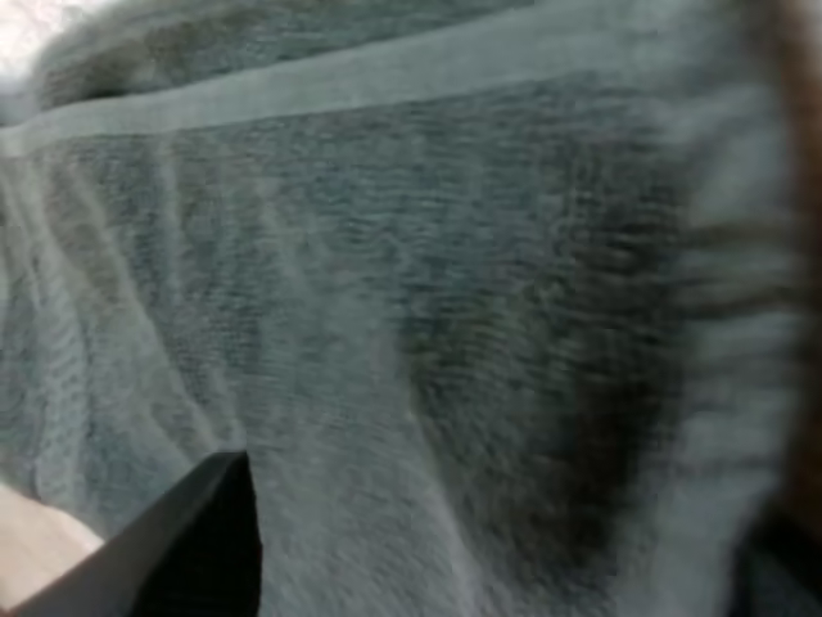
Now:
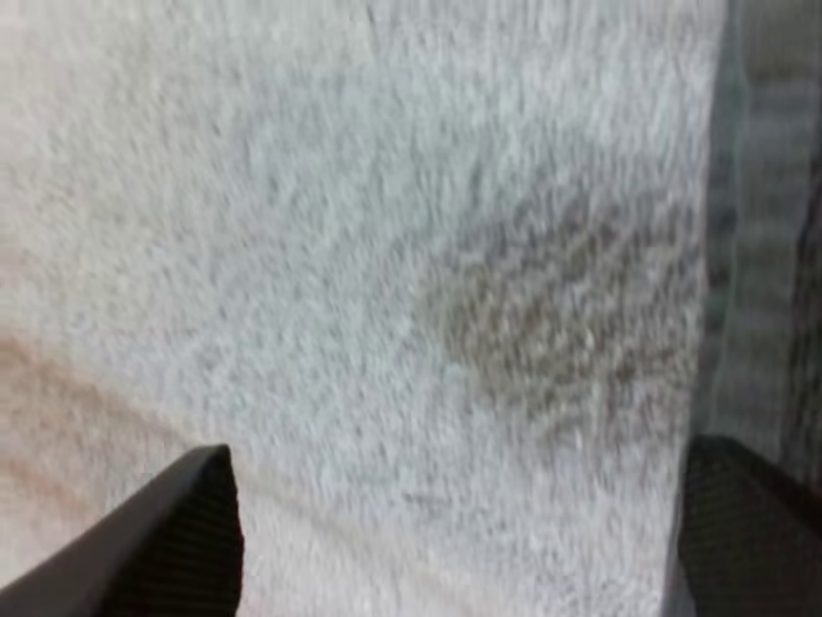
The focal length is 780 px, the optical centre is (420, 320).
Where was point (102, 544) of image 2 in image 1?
on the gripper
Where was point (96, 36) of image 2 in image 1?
out of view
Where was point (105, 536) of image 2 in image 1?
on the gripper
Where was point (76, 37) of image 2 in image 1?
out of view
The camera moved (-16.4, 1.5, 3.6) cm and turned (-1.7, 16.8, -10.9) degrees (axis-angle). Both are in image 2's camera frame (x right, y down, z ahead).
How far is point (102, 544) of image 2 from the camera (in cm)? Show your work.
In image 1: it moves with the camera, so can't triangulate
Estimated depth ≈ 8.1 cm
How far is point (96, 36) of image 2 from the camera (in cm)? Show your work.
In image 1: out of view, so can't triangulate
Estimated depth ≈ 22.3 cm
